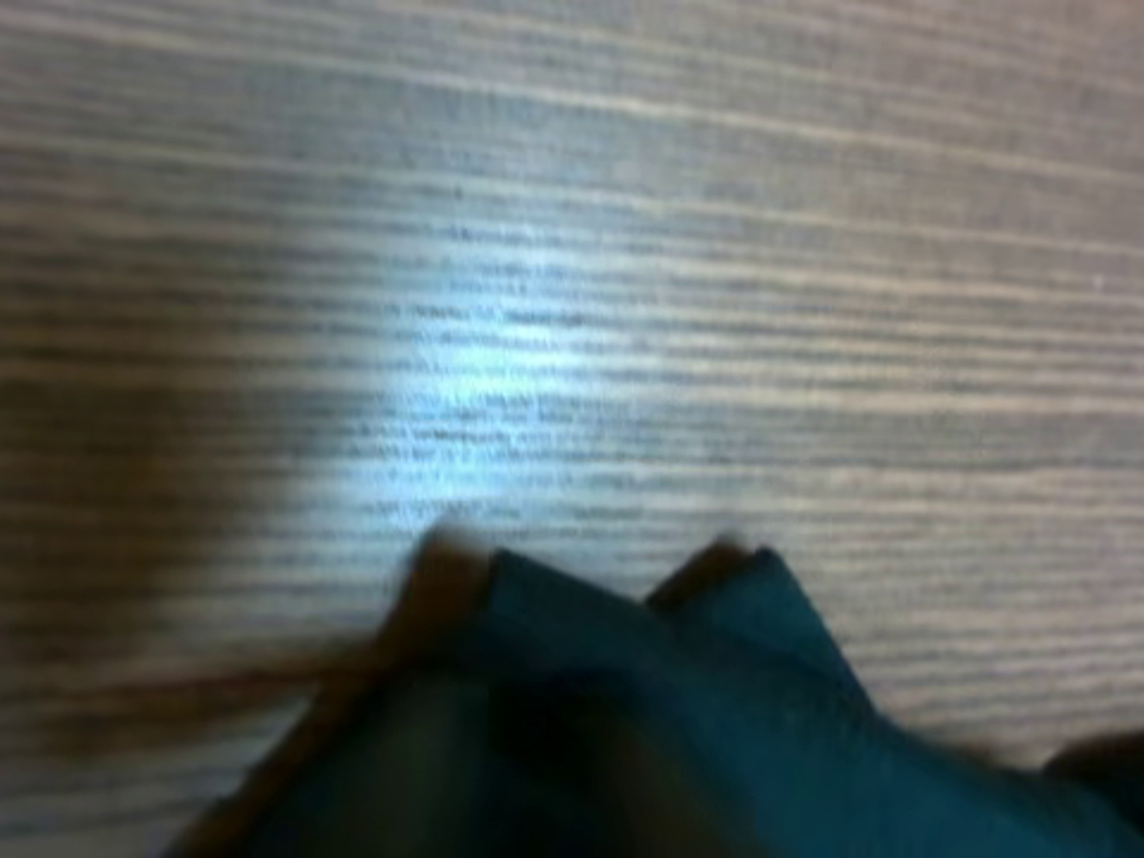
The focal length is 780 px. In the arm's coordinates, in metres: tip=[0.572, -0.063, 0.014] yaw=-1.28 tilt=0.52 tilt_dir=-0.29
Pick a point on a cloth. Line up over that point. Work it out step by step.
Cloth: pixel (613, 682)
Where the gripper would land: (500, 680)
Error right in the image ~ 0.015 m
Error up in the image ~ -0.001 m
Image right, in the arm's axes = (cos(yaw), sin(yaw)) = (cos(-1.28), sin(-1.28)) = (0.287, -0.958)
Image up, in the arm's axes = (-sin(yaw), cos(yaw)) = (0.958, 0.287)
Move = error right * image right + error up * image up = 0.015 * (0.287, -0.958) + (-0.001) * (0.958, 0.287) = (0.003, -0.015) m
New position = tip + move = (0.572, -0.063) + (0.003, -0.015) = (0.575, -0.078) m
Distance to move = sqrt(0.003**2 + (-0.015)**2) = 0.015 m
Lined up already (within 0.02 m)? 0.015 < 0.02, so yes
